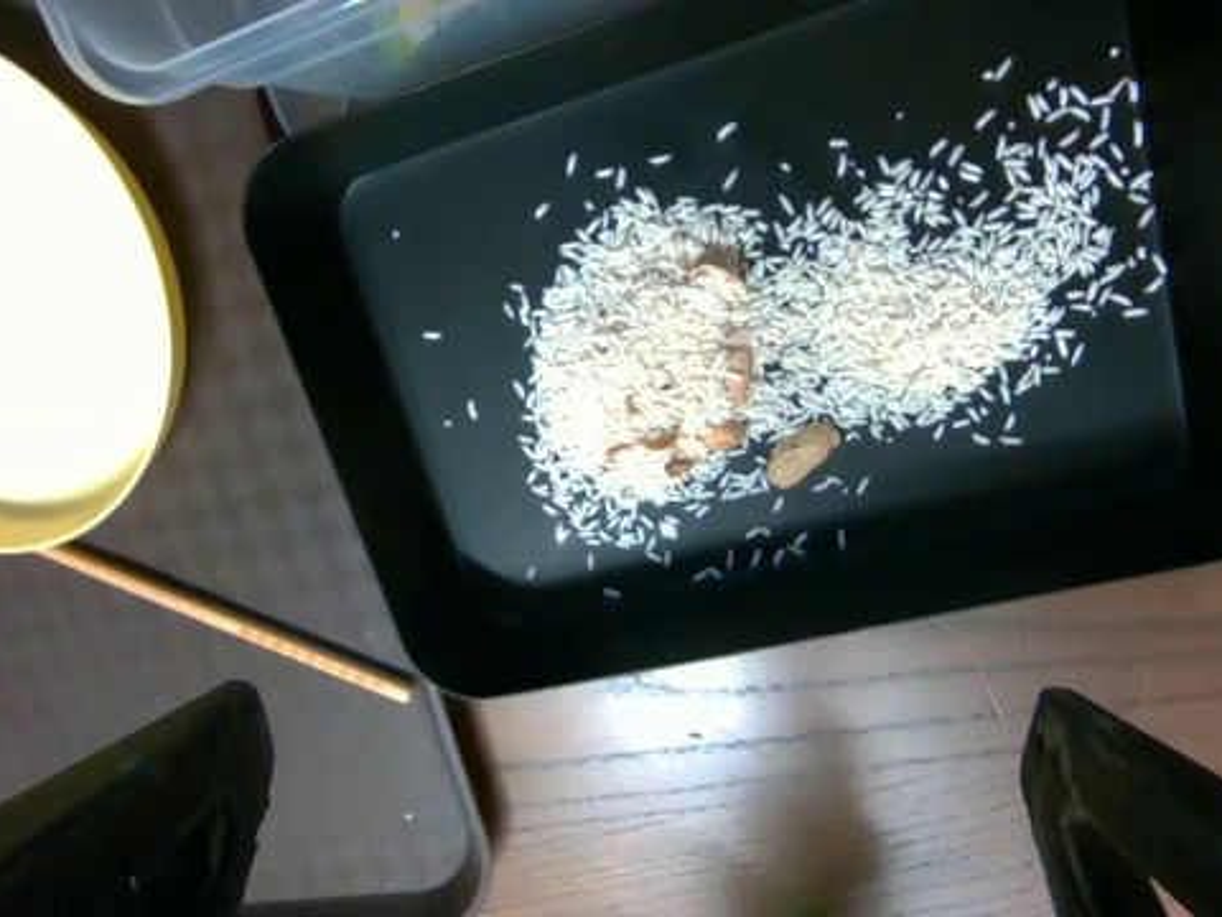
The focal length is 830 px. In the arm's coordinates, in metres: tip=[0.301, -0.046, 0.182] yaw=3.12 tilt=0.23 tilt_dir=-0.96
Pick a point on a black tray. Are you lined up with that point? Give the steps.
Black tray: pixel (339, 332)
Where the gripper would land: (717, 427)
Error right in the picture ≈ -0.127 m
Error up in the picture ≈ 0.030 m
Picture right, in the arm's axes = (cos(yaw), sin(yaw)) = (cos(3.12), sin(3.12)) = (-1.000, 0.022)
Picture up, in the arm's axes = (-sin(yaw), cos(yaw)) = (-0.022, -1.000)
Move = error right × picture right + error up × picture up = -0.127 × (-1.000, 0.022) + 0.030 × (-0.022, -1.000) = (0.126, -0.033) m
New position = tip + move = (0.301, -0.046) + (0.126, -0.033) = (0.427, -0.079) m
Length of the move = √(0.126² + (-0.033)²) = 0.130 m
Lined up (within 0.02 m)? 0.130 ≥ 0.02, so no
